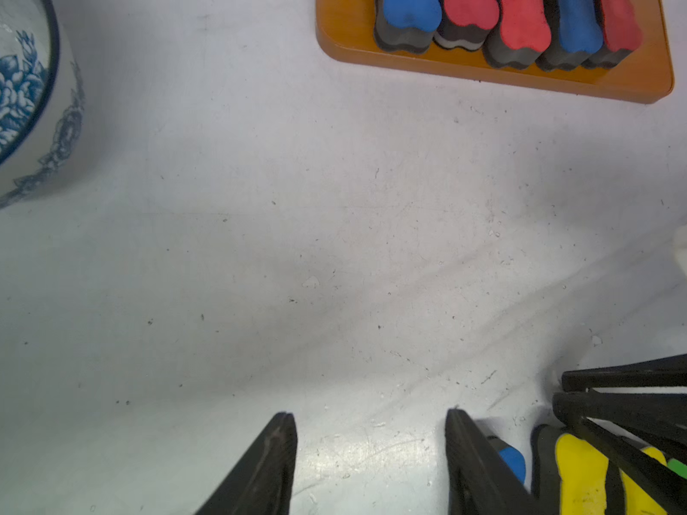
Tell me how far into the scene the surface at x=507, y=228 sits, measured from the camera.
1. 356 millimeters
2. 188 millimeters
2
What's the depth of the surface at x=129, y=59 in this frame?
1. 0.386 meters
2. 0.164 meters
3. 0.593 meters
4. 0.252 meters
2
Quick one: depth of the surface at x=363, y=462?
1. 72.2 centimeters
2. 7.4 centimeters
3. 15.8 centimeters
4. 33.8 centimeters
3
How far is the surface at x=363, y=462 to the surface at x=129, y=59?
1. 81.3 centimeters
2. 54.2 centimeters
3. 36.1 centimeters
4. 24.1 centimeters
4
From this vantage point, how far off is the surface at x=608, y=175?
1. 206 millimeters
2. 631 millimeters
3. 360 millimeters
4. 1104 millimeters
1
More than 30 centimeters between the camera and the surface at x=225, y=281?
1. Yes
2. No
2
